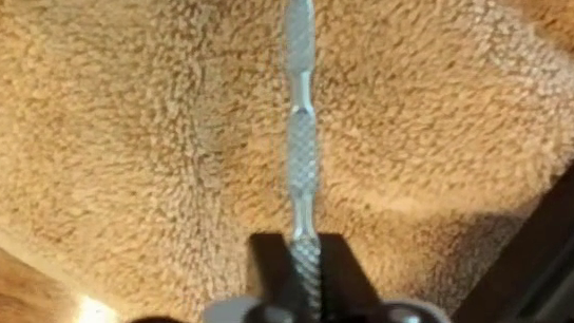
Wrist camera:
[request] the depth at pixel (256, 98)? In metres, please.
[reply] 0.236m.
[request] How far does the camera sit from pixel (360, 50)? In metres, please.
[reply] 0.237m.
[request] Give me the depth of pixel (189, 217). In metres, please.
[reply] 0.242m.
[request] Taking 0.6m as the threshold, is pixel (146, 289) beyond it from the camera?
[reply] No.
[request] Estimate, in the real 3D scene, the distance from pixel (278, 182) to pixel (146, 289). In metres, please.
[reply] 0.054m.
